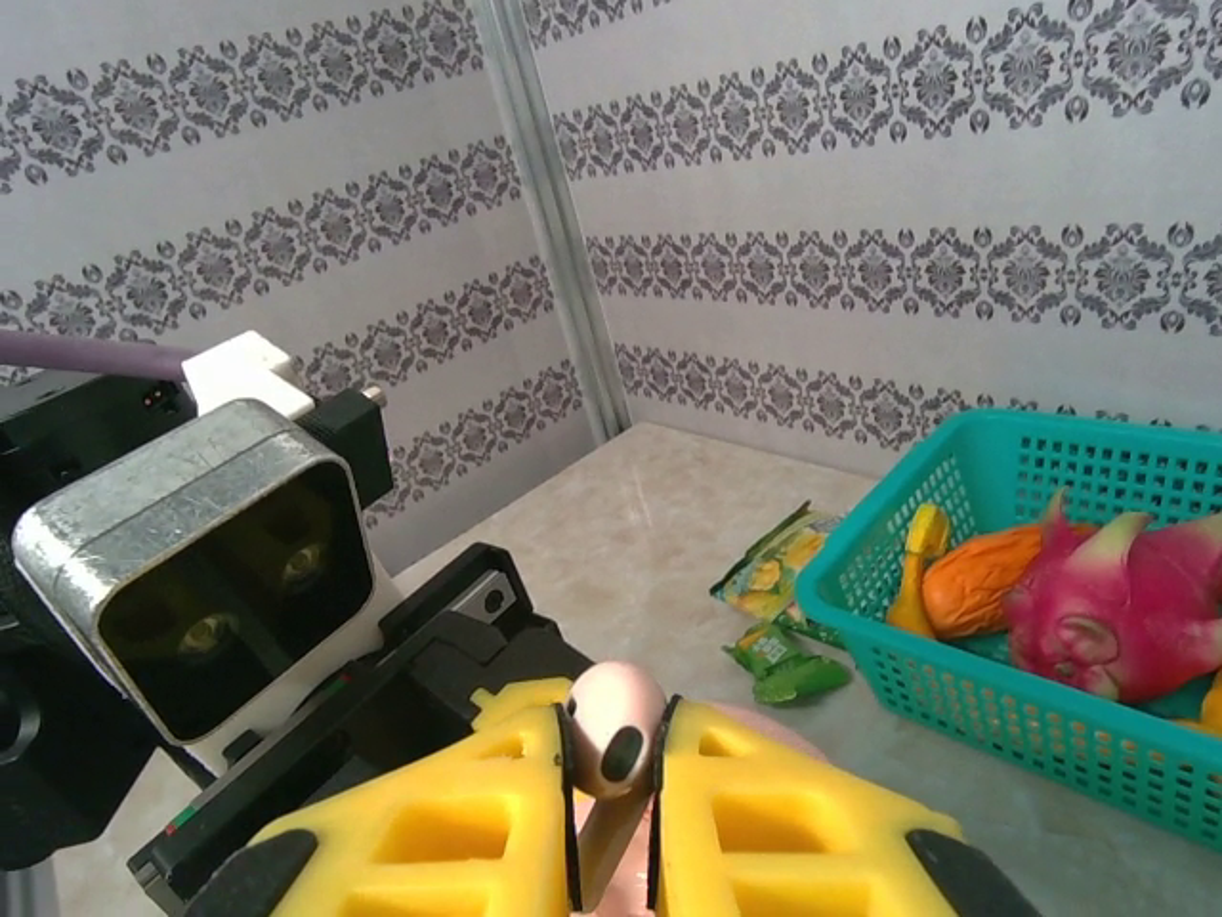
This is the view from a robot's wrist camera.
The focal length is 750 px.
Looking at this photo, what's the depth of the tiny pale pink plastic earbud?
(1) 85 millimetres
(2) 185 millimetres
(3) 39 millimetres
1

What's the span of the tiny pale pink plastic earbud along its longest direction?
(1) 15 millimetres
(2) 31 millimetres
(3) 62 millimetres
1

